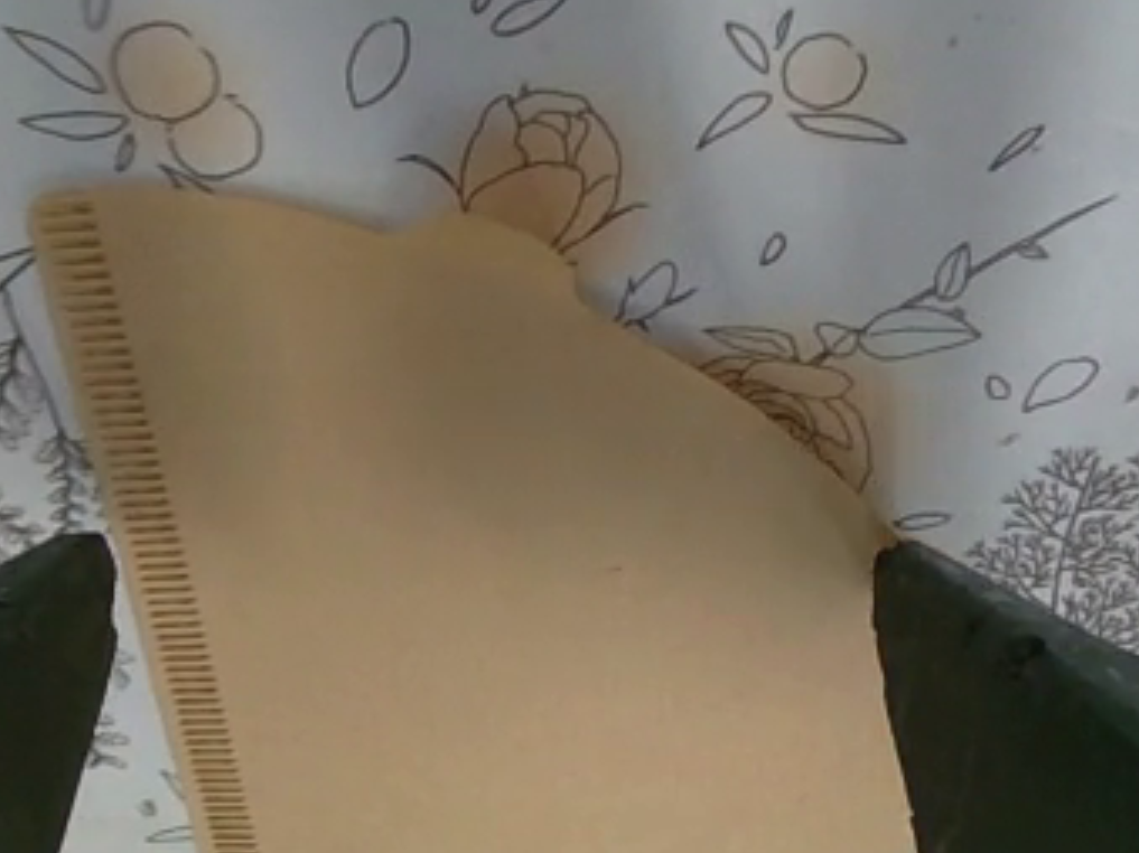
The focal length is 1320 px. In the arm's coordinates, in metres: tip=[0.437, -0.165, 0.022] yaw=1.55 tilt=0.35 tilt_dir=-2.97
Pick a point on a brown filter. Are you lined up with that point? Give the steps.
Brown filter: at (509, 609)
Spot straight below the gripper: (489, 522)
Gap right in the image ~ 0.002 m
Gap up in the image ~ -0.014 m
Image right, in the arm's axes = (cos(yaw), sin(yaw)) = (cos(1.55), sin(1.55)) = (0.021, 1.000)
Image up, in the arm's axes = (-sin(yaw), cos(yaw)) = (-1.000, 0.021)
Move = gap right * image right + gap up * image up = 0.002 * (0.021, 1.000) + (-0.014) * (-1.000, 0.021) = (0.014, 0.002) m
New position = tip + move = (0.437, -0.165) + (0.014, 0.002) = (0.451, -0.163) m
Distance to move = sqrt(0.014**2 + 0.002**2) = 0.014 m
Lined up (within 0.02 m)? 0.014 < 0.02, so yes
